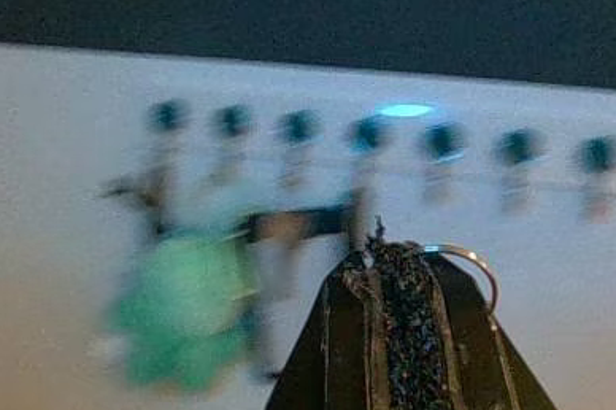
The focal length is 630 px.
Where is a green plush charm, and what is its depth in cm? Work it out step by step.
Position in the image: (184, 305)
Edge pixels: (175, 380), (193, 233)
Apparent size = sqrt((193 - 175)**2 + (380 - 233)**2) = 148 px
Physical size ~ 8.0 cm
Distance from the camera = focal length * physical size / apparent size = 630 * 8.0 / 148 = 34.1 cm
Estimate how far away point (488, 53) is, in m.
0.326
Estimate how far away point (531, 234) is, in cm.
32.2
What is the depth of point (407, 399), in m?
0.073
